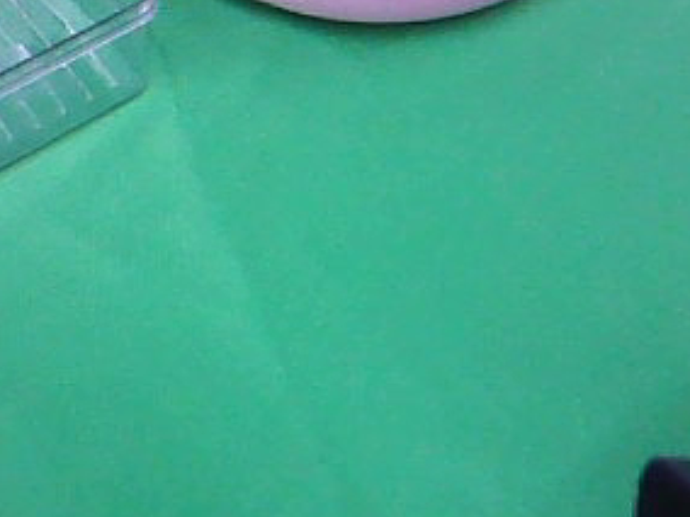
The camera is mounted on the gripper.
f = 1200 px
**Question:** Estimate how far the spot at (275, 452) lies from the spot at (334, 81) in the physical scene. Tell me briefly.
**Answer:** My estimate is 14.7 cm.

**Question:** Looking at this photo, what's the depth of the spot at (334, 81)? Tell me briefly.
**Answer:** Maybe 44.4 cm.

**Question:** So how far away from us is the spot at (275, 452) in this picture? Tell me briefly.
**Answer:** Maybe 37.0 cm.

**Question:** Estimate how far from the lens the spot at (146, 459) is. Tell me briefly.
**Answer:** 36.5 cm from the camera.

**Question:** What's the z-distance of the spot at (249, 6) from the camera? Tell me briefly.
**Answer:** It's about 46.1 cm away.

